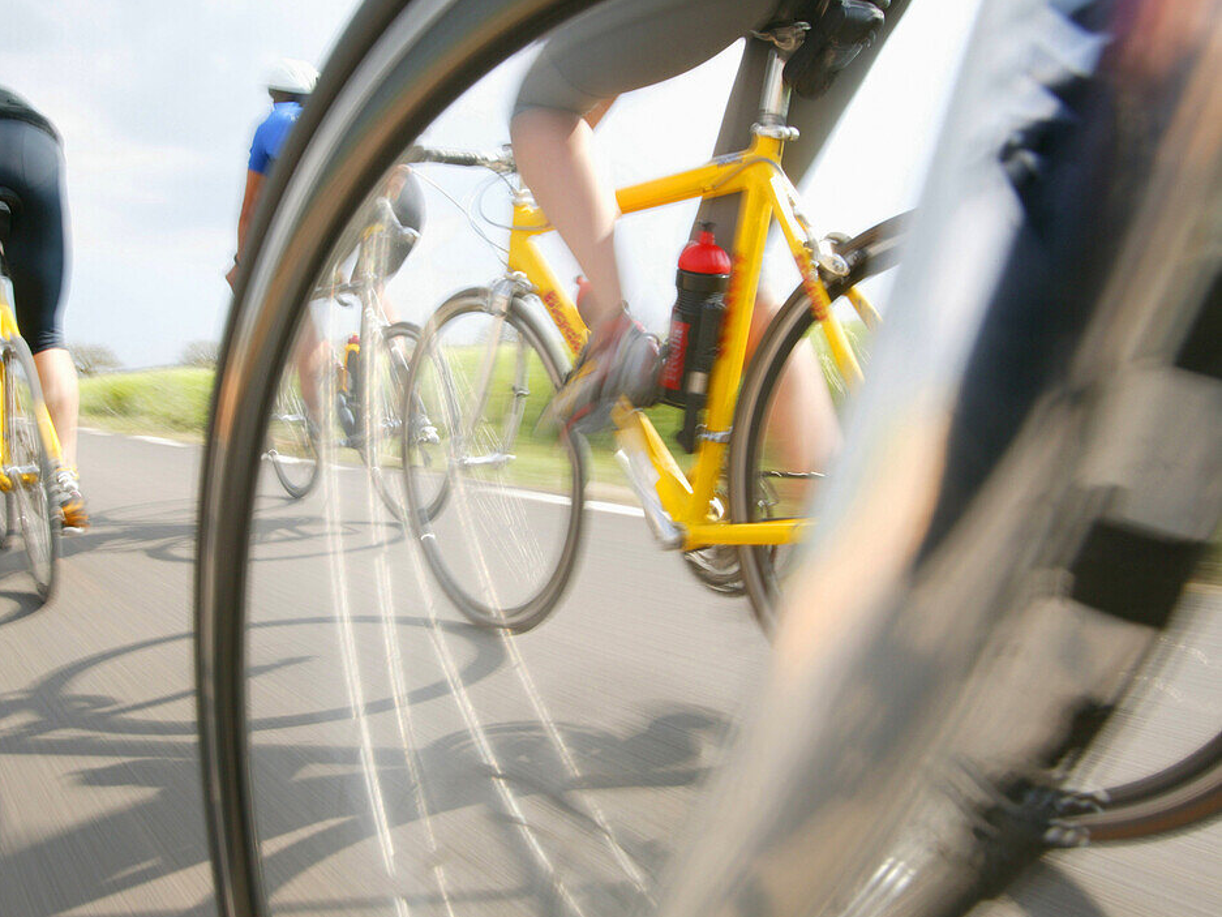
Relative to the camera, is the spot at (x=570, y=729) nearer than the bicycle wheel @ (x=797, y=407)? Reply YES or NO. NO
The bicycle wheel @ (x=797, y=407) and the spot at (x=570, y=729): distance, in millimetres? 770mm
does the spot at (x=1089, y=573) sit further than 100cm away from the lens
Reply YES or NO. NO
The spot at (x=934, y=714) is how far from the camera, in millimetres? 765mm
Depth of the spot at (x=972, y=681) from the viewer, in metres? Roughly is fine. 0.75m
